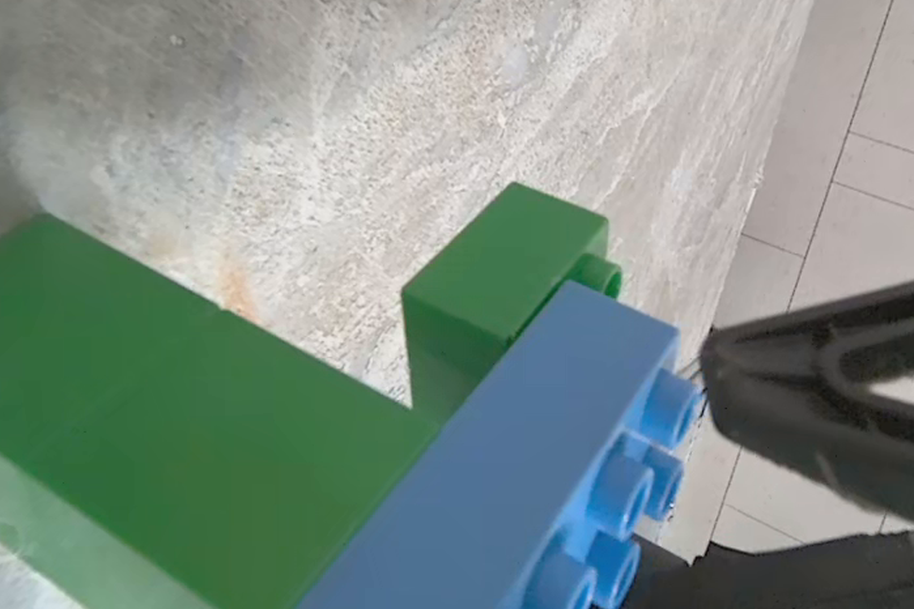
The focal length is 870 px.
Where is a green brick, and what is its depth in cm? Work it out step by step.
Pixel: (534, 242)
Edges: (408, 354), (596, 214)
Apparent size = √((596 − 408)² + (354 − 214)²) = 234 px
Actual size ≈ 3.6 cm
Depth = focal length × actual size ÷ apparent size = 870 × 3.6 ÷ 234 = 13.4 cm
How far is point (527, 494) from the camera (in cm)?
10.6
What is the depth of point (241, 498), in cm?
10.2
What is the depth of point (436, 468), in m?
0.11
